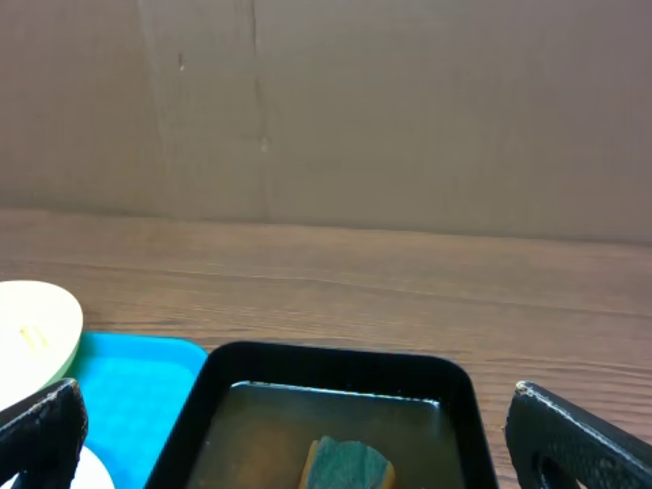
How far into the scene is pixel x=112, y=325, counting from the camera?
41.3 centimeters

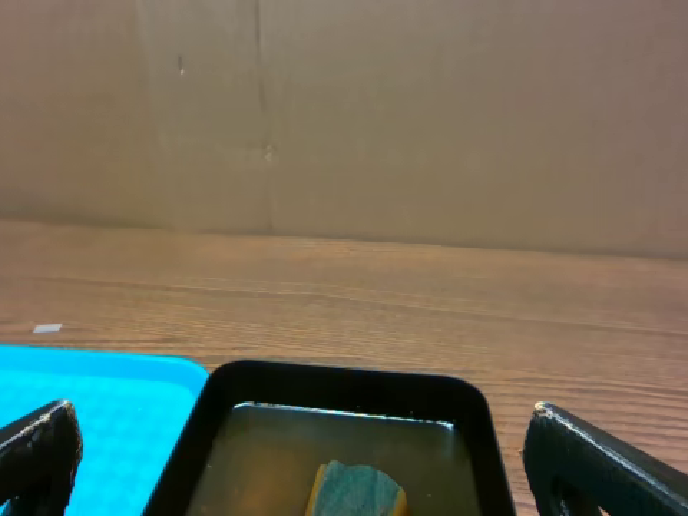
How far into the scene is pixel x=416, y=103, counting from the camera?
53.8 centimeters

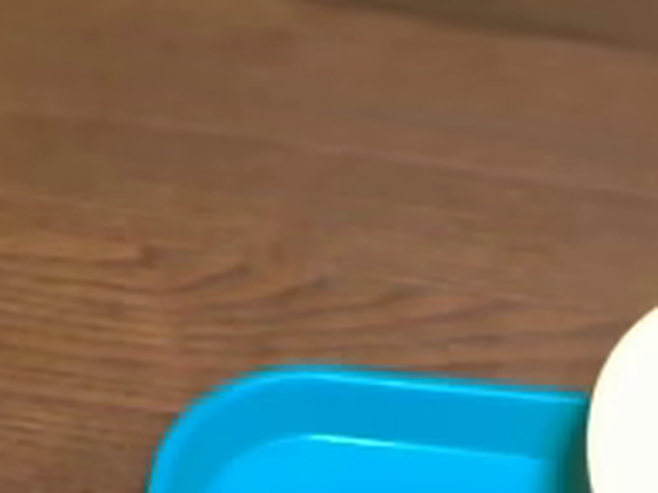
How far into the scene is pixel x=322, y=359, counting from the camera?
36.6 centimeters

